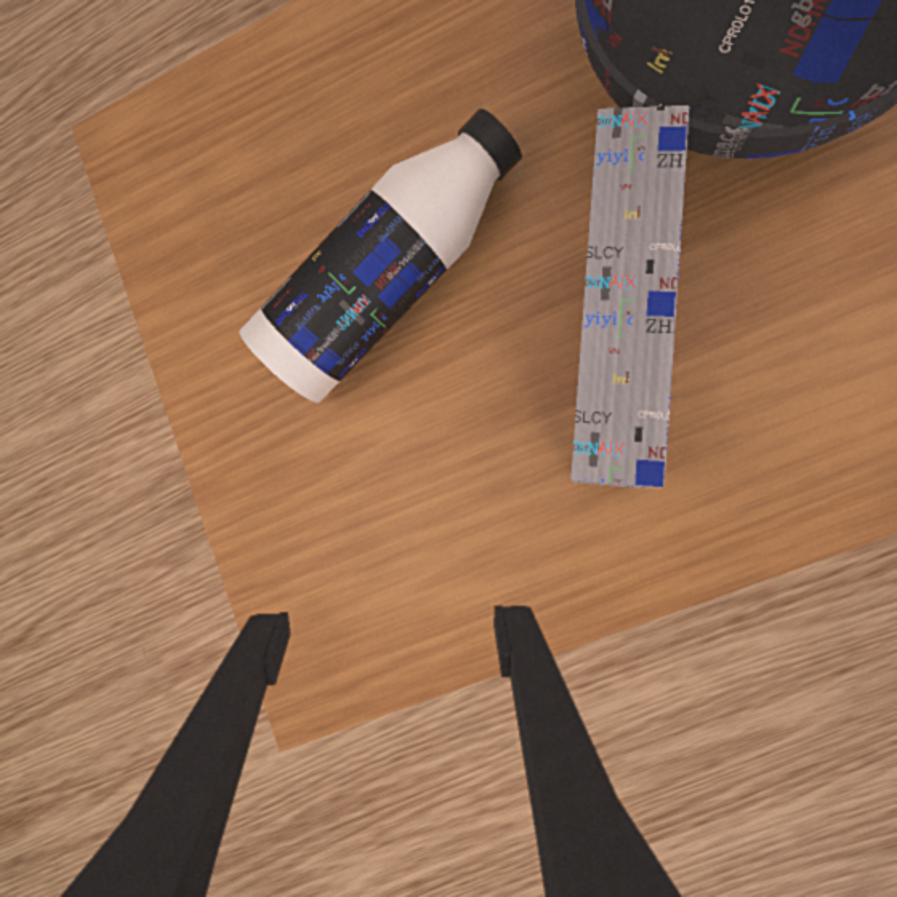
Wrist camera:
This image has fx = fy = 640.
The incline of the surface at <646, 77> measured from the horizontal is 31°.
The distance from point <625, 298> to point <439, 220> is 99 millimetres.
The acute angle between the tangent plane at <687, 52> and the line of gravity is 90°.
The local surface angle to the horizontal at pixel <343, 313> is 35°.
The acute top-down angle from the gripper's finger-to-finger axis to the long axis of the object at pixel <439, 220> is 43°.
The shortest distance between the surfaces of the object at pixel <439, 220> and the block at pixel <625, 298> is 37 millimetres.
